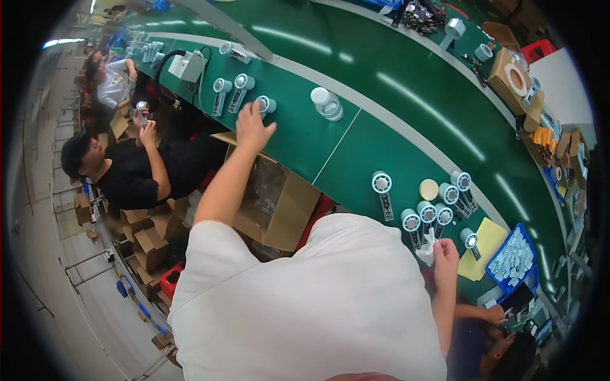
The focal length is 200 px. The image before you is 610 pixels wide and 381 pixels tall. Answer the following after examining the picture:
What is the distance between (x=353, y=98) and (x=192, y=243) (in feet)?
1.923

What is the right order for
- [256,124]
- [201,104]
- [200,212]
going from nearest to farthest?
[200,212] → [256,124] → [201,104]

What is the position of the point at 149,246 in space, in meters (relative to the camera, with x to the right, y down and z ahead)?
(-2.239, 0.758, 2.090)

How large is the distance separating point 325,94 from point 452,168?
457mm

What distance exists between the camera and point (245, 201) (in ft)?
4.503

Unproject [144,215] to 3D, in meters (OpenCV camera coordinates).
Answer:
(-1.925, 0.262, 1.749)

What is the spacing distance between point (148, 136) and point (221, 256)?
95.9 centimetres

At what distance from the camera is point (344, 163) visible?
604 mm

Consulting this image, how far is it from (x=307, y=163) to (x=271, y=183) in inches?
27.87

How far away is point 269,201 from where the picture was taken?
1295 millimetres

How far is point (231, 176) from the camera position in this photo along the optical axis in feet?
1.341

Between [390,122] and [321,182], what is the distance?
29.8cm

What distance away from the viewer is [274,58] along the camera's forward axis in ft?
1.947

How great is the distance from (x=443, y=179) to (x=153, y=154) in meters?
1.281

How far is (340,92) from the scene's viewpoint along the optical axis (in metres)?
0.565

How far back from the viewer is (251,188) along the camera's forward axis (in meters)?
1.354

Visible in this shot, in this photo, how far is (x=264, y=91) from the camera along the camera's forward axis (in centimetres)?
62.1

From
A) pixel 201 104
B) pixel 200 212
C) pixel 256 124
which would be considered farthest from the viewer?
pixel 201 104

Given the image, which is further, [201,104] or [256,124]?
[201,104]

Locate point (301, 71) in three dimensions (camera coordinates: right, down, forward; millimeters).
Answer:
(-11, -426, 580)

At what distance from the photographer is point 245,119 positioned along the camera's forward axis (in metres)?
0.499

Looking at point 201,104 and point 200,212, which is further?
point 201,104
